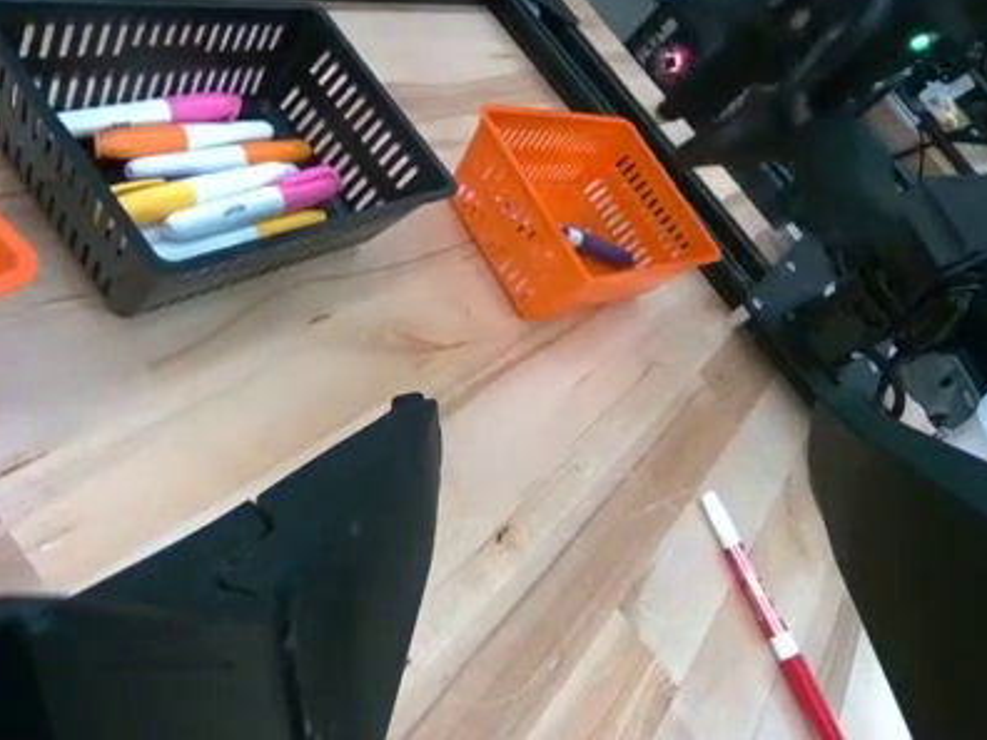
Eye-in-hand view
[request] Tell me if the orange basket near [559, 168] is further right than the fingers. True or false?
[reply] false
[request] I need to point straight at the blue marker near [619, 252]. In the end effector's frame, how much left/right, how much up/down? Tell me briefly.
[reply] Shift 2.5 cm right and 9.2 cm down.
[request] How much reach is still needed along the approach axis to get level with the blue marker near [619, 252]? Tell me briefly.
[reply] Roughly 39.5 cm.
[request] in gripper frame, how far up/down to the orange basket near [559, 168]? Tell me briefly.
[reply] Shift 4.2 cm down.
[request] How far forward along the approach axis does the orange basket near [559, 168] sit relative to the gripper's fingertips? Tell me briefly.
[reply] The orange basket near [559, 168] is 41.5 cm ahead.
